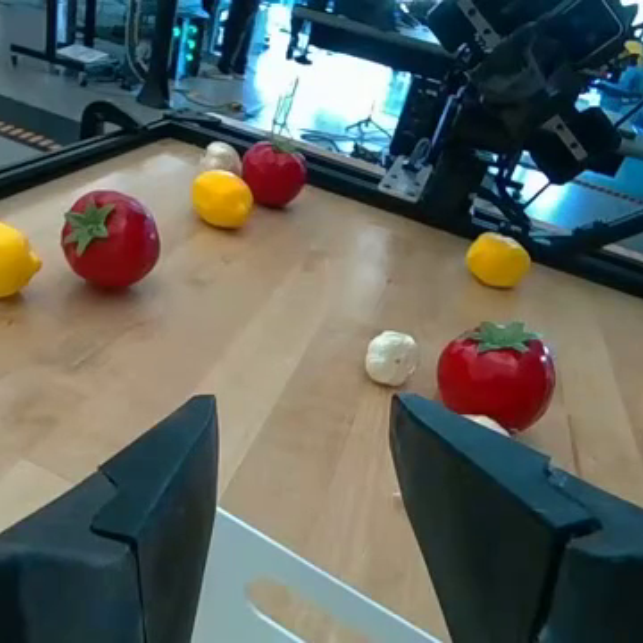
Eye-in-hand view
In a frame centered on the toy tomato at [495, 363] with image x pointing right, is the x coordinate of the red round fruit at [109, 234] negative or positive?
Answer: negative
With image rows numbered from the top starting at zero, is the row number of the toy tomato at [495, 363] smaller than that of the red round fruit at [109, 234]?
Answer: no
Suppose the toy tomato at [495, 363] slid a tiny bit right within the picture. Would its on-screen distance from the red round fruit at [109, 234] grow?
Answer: yes
